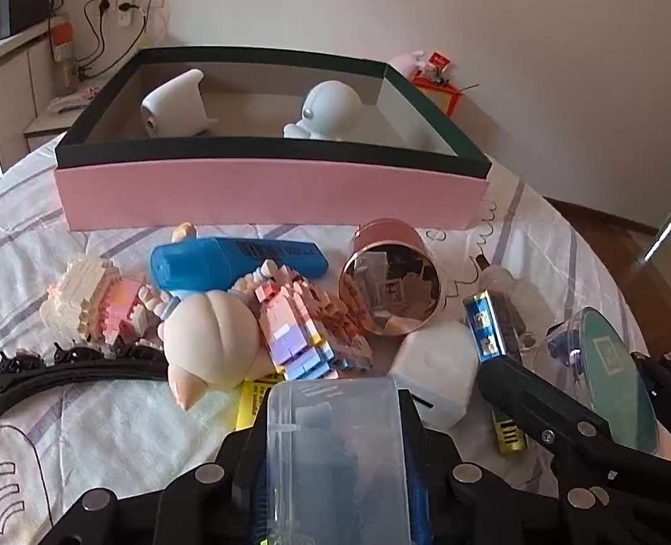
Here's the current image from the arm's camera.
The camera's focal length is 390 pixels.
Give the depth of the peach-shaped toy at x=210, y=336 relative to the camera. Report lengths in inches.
About 5 inches.
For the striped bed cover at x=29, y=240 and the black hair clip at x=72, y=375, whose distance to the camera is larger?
The striped bed cover.
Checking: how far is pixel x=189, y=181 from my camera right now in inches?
About 8 inches.
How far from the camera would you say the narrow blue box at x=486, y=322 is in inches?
About 7 inches.
